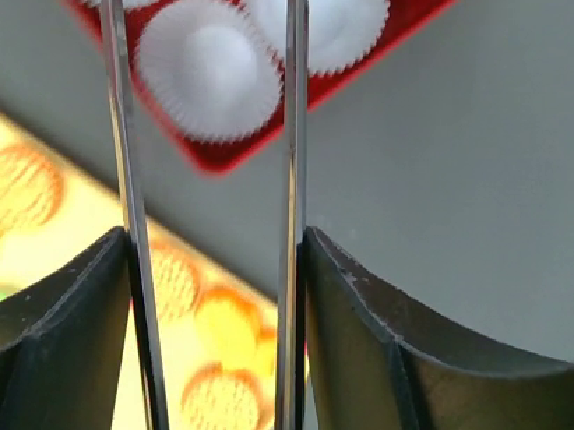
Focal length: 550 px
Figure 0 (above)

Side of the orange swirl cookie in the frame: left.
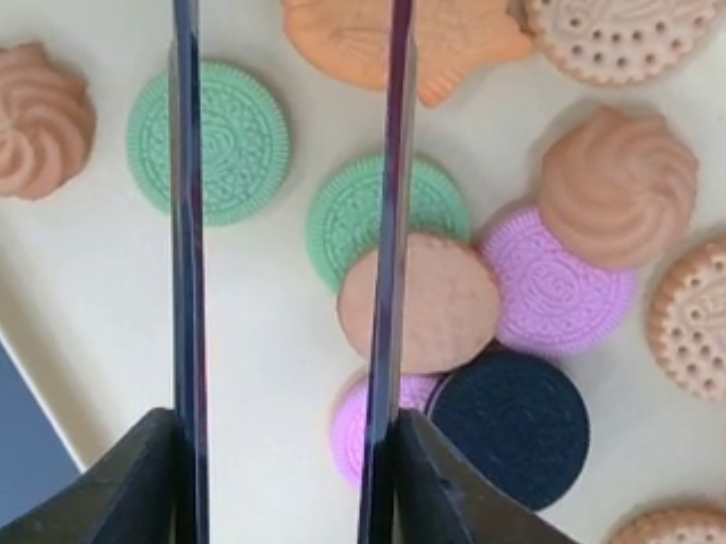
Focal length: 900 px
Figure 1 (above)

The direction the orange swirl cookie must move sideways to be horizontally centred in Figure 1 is left.
